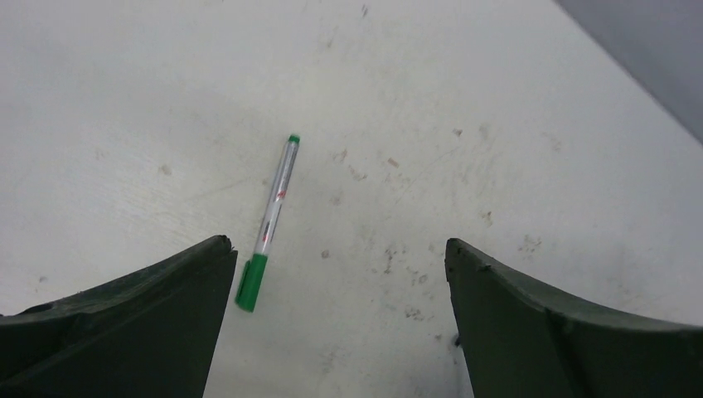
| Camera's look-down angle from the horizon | 63 deg |
